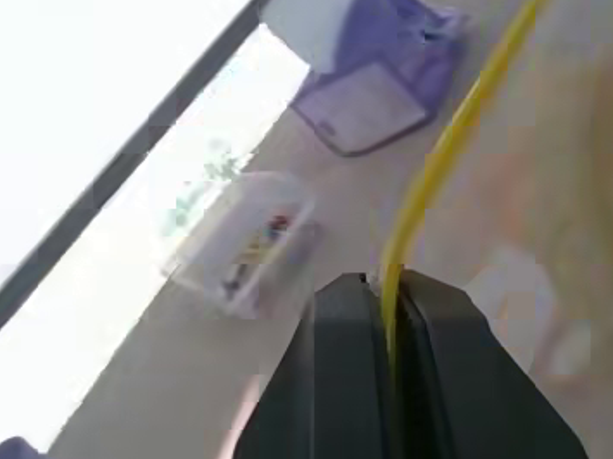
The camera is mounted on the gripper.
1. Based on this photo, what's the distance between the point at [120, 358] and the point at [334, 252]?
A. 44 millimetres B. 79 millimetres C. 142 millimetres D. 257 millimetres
D
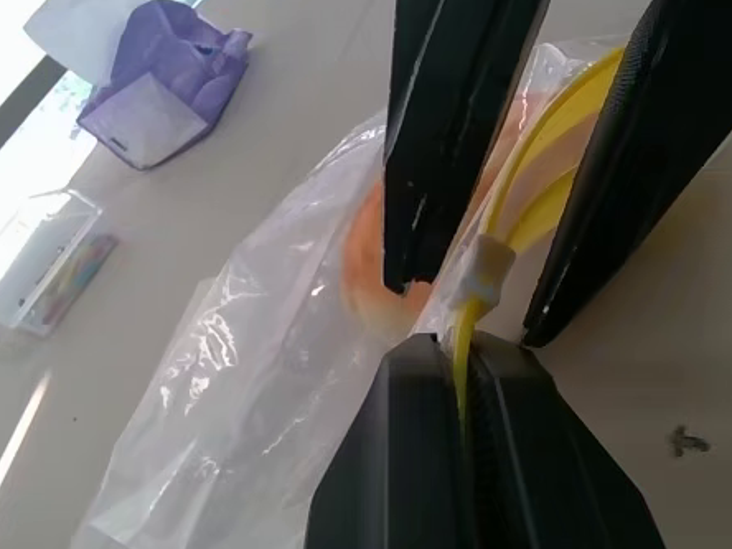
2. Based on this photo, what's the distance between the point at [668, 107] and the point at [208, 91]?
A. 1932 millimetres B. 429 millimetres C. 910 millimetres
B
